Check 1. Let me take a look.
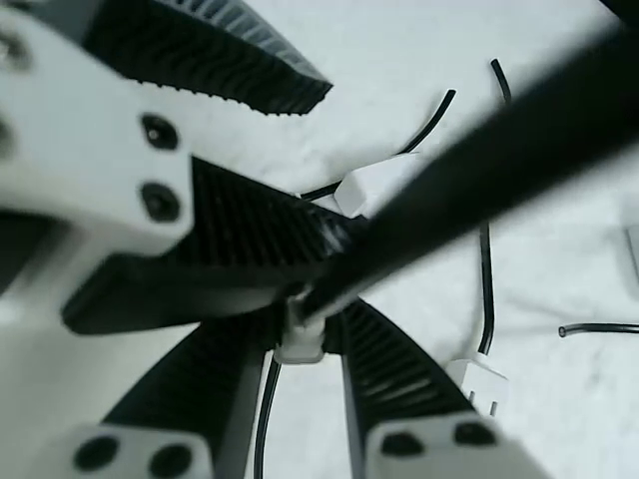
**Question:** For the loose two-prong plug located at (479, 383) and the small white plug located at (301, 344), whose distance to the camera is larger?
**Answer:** The loose two-prong plug.

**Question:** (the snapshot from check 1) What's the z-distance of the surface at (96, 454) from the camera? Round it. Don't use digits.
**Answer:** Seven centimetres.

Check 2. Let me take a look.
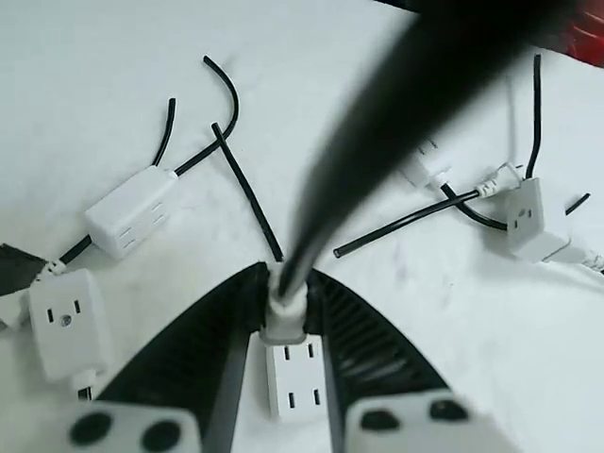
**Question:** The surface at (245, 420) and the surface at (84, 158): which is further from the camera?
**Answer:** The surface at (84, 158).

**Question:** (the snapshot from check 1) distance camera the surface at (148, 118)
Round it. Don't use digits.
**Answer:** Seven centimetres.

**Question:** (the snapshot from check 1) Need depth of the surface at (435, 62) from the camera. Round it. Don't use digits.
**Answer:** Thirty-one centimetres.

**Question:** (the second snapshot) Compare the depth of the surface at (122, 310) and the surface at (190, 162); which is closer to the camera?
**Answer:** The surface at (122, 310).

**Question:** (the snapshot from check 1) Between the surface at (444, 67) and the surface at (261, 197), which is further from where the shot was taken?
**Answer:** The surface at (444, 67).

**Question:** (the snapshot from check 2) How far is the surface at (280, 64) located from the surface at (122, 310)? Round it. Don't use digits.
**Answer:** Twenty-one centimetres.

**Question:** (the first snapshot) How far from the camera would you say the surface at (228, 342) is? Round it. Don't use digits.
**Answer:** Eleven centimetres.

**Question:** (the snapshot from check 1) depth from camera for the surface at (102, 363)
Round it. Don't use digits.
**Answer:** Twenty-one centimetres.

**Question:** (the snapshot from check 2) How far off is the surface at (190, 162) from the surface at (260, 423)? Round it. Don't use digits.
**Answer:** Sixteen centimetres.

